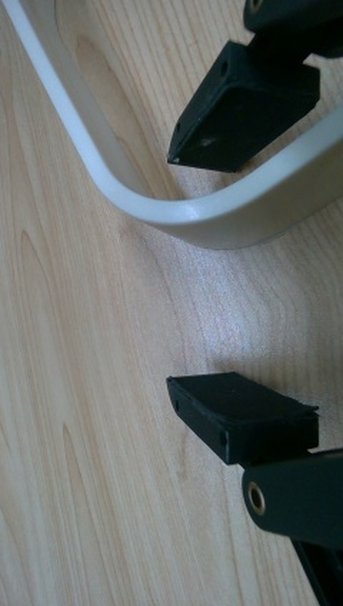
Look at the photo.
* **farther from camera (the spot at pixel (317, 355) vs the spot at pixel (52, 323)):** The spot at pixel (52, 323)
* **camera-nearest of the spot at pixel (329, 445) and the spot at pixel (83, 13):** The spot at pixel (329, 445)
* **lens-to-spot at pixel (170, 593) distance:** 12 cm
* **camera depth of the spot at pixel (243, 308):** 10 cm
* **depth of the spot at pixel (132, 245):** 12 cm
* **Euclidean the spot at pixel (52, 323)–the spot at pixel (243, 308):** 9 cm
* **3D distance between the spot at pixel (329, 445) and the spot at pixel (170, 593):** 9 cm
